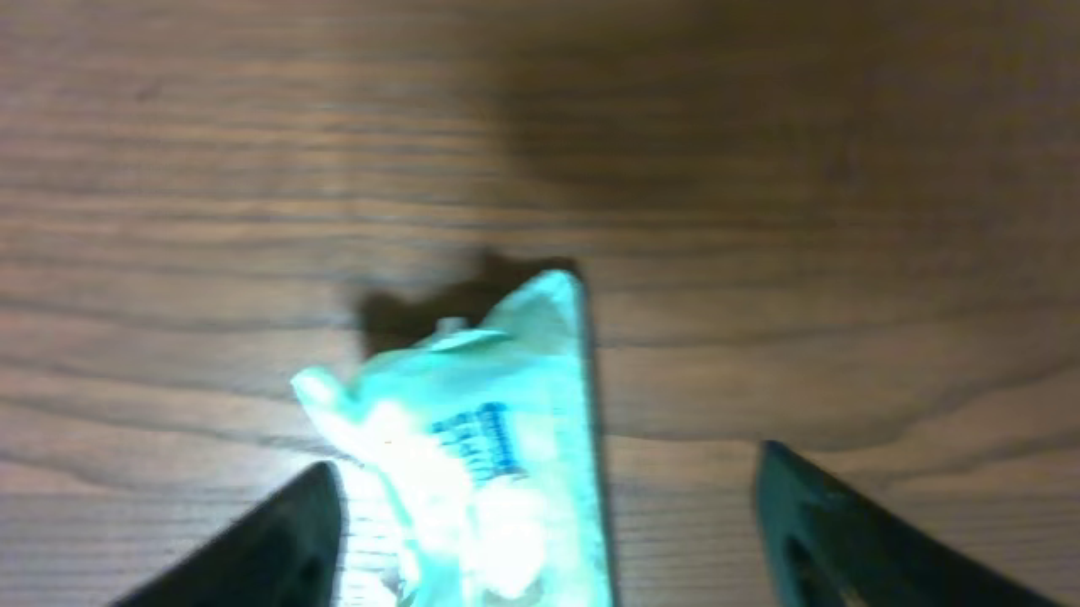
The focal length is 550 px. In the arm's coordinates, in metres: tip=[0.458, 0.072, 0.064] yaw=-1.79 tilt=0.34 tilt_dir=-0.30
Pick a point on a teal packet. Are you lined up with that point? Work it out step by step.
Teal packet: at (459, 415)
Where the gripper would land: (530, 425)
Error right in the picture ~ -0.016 m
Error up in the picture ~ 0.005 m
Picture right, in the arm's axes = (cos(yaw), sin(yaw)) = (cos(-1.79), sin(-1.79)) = (-0.217, -0.976)
Picture up, in the arm's axes = (-sin(yaw), cos(yaw)) = (0.976, -0.217)
Move = error right * picture right + error up * picture up = -0.016 * (-0.217, -0.976) + 0.005 * (0.976, -0.217) = (0.008, 0.015) m
New position = tip + move = (0.458, 0.072) + (0.008, 0.015) = (0.466, 0.087) m
Distance to move = sqrt(0.008**2 + 0.015**2) = 0.017 m
Lined up (within 0.02 m)? 0.017 < 0.02, so yes
